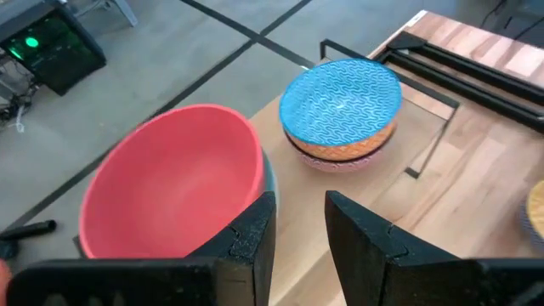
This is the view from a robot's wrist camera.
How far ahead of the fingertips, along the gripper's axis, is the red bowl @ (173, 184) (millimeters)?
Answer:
About 155 millimeters
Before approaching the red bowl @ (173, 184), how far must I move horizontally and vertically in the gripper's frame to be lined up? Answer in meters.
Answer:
Left by 0.11 meters; down by 0.07 meters
